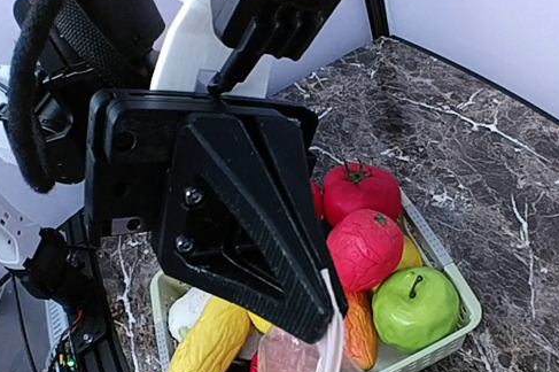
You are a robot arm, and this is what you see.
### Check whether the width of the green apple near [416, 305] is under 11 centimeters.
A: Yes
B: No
A

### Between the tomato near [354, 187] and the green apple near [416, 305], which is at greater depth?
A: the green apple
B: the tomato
B

